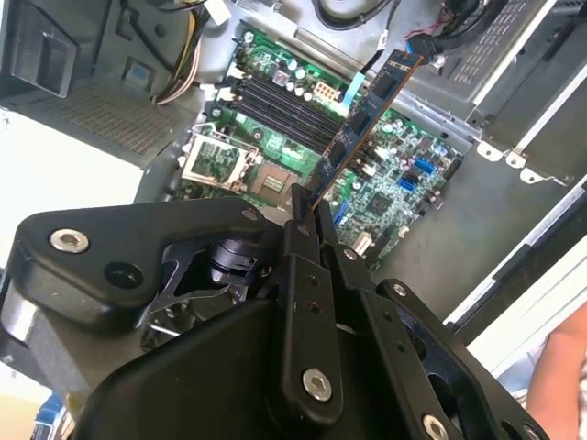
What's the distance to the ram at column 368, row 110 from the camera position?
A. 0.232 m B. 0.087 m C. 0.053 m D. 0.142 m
D
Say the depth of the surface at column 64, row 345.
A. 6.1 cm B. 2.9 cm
A
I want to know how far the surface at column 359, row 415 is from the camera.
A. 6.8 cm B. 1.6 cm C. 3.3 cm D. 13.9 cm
A
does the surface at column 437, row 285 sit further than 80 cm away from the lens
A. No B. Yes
A
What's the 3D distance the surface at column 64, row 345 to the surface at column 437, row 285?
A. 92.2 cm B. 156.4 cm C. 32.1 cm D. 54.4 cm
C
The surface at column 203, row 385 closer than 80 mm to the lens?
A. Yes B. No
A
